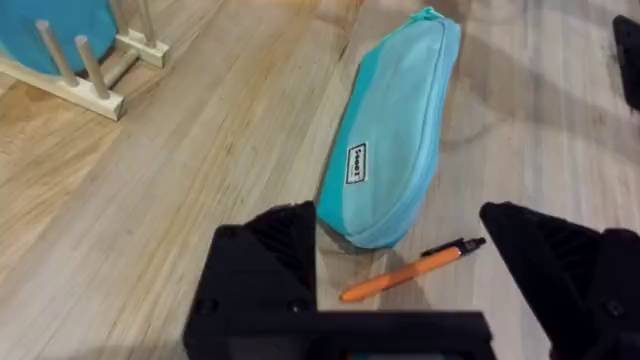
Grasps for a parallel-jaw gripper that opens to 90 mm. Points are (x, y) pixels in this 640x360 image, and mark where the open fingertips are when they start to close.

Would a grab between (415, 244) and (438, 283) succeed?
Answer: Yes

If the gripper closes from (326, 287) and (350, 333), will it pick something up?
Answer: No

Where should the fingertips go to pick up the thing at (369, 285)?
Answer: [[410, 251], [426, 284]]

